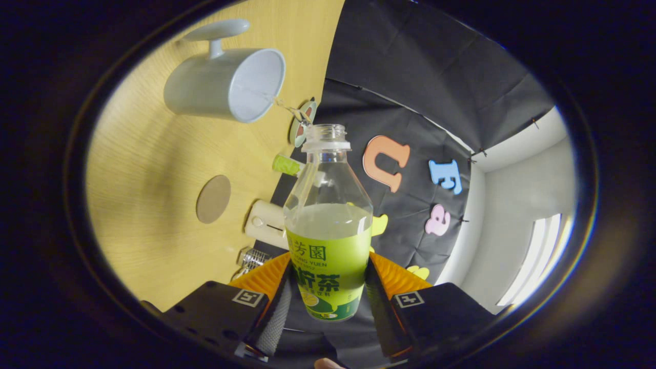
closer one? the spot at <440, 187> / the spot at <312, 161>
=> The nearer one is the spot at <312, 161>.
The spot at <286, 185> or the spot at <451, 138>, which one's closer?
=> It looks like the spot at <286, 185> is nearer.
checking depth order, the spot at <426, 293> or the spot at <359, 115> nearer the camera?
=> The spot at <426, 293> is closer to the camera.
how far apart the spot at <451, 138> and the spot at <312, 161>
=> Estimated: 55.0 inches.
